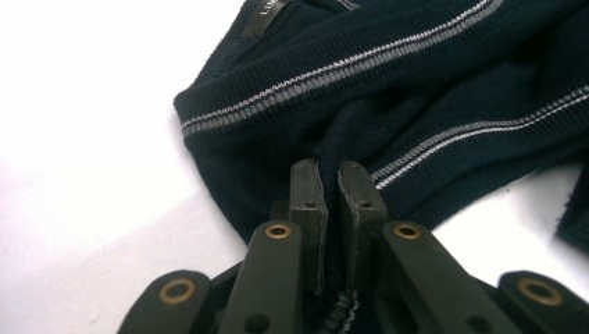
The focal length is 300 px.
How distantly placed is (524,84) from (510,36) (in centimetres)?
3.4

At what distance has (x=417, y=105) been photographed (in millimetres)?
141

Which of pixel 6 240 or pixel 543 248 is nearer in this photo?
pixel 6 240

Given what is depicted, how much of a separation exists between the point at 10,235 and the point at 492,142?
205 mm

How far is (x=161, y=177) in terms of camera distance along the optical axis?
0.450 ft

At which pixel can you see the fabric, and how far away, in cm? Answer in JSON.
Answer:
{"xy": [417, 89], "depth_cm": 13.8}

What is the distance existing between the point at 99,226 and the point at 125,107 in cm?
6.3

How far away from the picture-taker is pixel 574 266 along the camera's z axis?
0.140 metres

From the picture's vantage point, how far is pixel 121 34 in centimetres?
17.9

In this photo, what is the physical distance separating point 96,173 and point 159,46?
86 mm

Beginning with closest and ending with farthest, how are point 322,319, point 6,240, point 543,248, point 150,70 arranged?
point 322,319
point 6,240
point 543,248
point 150,70

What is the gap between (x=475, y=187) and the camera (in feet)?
0.446

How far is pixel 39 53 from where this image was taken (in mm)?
164

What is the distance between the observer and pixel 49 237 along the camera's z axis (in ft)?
0.389

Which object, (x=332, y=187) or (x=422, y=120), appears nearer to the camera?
(x=332, y=187)

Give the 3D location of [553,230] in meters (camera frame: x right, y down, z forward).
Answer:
(0.128, 0.031, 0.148)

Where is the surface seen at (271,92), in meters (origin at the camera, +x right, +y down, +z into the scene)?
(-0.009, -0.028, 0.113)

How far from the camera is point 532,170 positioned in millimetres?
145
